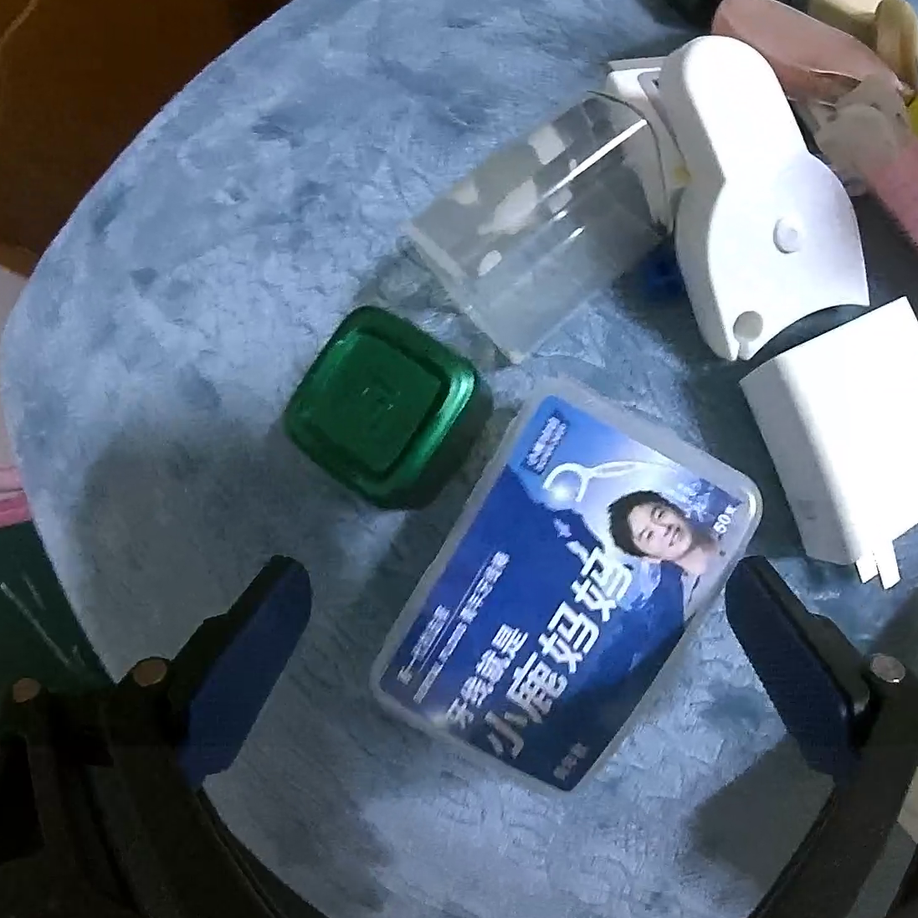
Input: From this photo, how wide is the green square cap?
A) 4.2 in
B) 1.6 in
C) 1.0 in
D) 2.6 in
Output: B)
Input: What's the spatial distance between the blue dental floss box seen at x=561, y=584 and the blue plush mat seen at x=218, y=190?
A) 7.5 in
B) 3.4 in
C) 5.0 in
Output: A)
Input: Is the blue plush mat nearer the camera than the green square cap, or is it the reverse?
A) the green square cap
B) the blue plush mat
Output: A)
